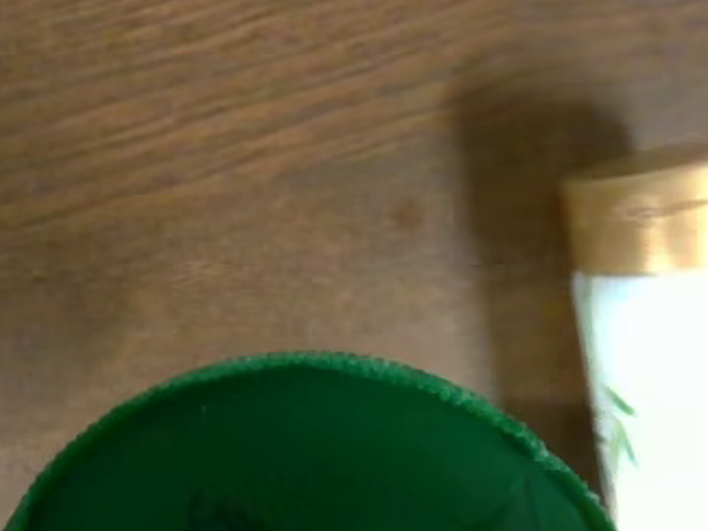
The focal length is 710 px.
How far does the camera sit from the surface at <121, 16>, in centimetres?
Roughly 19.4 cm
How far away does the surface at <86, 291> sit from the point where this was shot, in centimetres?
Roughly 19.8 cm
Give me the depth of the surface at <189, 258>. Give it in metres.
Roughly 0.203 m
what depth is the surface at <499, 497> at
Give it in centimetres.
Roughly 6.8 cm
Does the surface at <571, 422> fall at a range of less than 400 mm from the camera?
Yes
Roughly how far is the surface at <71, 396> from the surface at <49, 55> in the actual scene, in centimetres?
Roughly 9.5 cm
